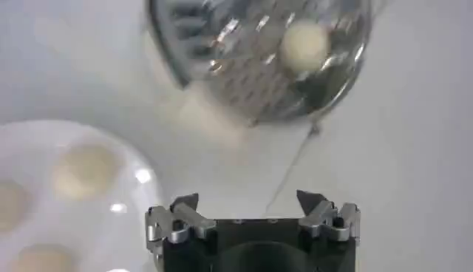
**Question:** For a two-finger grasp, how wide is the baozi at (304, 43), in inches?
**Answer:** Something like 2.6 in.

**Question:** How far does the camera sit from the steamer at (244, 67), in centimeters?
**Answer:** Close to 33.3 cm.

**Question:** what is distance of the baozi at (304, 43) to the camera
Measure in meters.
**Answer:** Roughly 0.334 m.

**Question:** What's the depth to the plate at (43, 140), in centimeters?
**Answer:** It's about 33.9 cm away.

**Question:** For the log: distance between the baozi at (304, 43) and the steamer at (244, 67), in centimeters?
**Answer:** It comes to 9.1 cm.

